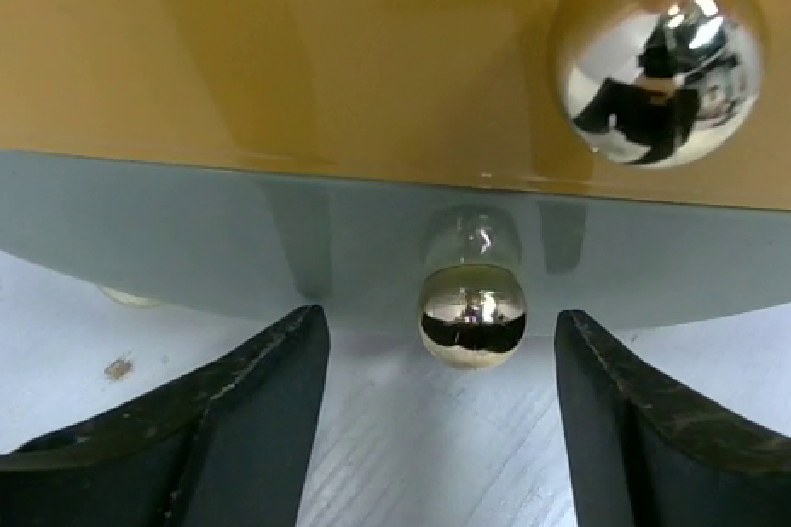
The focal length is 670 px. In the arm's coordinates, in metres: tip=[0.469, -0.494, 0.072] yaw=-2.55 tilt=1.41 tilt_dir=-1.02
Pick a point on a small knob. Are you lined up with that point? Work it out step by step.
Small knob: pixel (473, 314)
Going straight down, the gripper lands at: (438, 323)
Error right in the picture ≈ -0.001 m
Error up in the picture ≈ -0.012 m
Picture right, in the arm's axes = (cos(yaw), sin(yaw)) = (cos(-2.55), sin(-2.55)) = (-0.830, -0.558)
Picture up, in the arm's axes = (-sin(yaw), cos(yaw)) = (0.558, -0.830)
Move = error right * picture right + error up * picture up = -0.001 * (-0.830, -0.558) + (-0.012) * (0.558, -0.830) = (-0.006, 0.011) m
New position = tip + move = (0.469, -0.494) + (-0.006, 0.011) = (0.463, -0.483) m
Distance to move = sqrt((-0.006)^2 + 0.011^2) = 0.013 m
Lined up (within 0.02 m)? 0.013 < 0.02, so yes
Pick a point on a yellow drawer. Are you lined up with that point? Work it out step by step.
Yellow drawer: pixel (323, 4)
Going straight down, the gripper lands at: (438, 323)
Error right in the picture ≈ -0.030 m
Error up in the picture ≈ -0.002 m
Picture right, in the arm's axes = (cos(yaw), sin(yaw)) = (cos(-2.55), sin(-2.55)) = (-0.830, -0.558)
Picture up, in the arm's axes = (-sin(yaw), cos(yaw)) = (0.558, -0.830)
Move = error right * picture right + error up * picture up = -0.030 * (-0.830, -0.558) + (-0.002) * (0.558, -0.830) = (0.024, 0.018) m
New position = tip + move = (0.469, -0.494) + (0.024, 0.018) = (0.493, -0.476) m
Distance to move = sqrt(0.024^2 + 0.018^2) = 0.030 m
Lined up (within 0.02 m)? 0.030 >= 0.02, so no
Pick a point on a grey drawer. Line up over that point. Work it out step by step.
Grey drawer: pixel (220, 234)
Going straight down, the gripper lands at: (438, 323)
Error right in the picture ≈ -0.044 m
Error up in the picture ≈ -0.003 m
Picture right, in the arm's axes = (cos(yaw), sin(yaw)) = (cos(-2.55), sin(-2.55)) = (-0.830, -0.558)
Picture up, in the arm's axes = (-sin(yaw), cos(yaw)) = (0.558, -0.830)
Move = error right * picture right + error up * picture up = -0.044 * (-0.830, -0.558) + (-0.003) * (0.558, -0.830) = (0.035, 0.027) m
New position = tip + move = (0.469, -0.494) + (0.035, 0.027) = (0.504, -0.467) m
Distance to move = sqrt(0.035^2 + 0.027^2) = 0.044 m
Lined up before the move (within 0.02 m)? 0.044 >= 0.02, so no
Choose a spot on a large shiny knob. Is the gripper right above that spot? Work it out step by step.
Large shiny knob: pixel (658, 55)
Going straight down, the gripper lands at: (438, 323)
Error right in the picture ≈ 0.002 m
Error up in the picture ≈ -0.012 m, ignoring height (the point only appears above the landing spot because of the viewpoint)
Picture right, in the arm's axes = (cos(yaw), sin(yaw)) = (cos(-2.55), sin(-2.55)) = (-0.830, -0.558)
Picture up, in the arm's axes = (-sin(yaw), cos(yaw)) = (0.558, -0.830)
Move = error right * picture right + error up * picture up = 0.002 * (-0.830, -0.558) + (-0.012) * (0.558, -0.830) = (-0.008, 0.009) m
New position = tip + move = (0.469, -0.494) + (-0.008, 0.009) = (0.461, -0.485) m
Distance to move = sqrt((-0.008)^2 + 0.009^2) = 0.012 m
Lined up (within 0.02 m)? 0.012 < 0.02, so yes
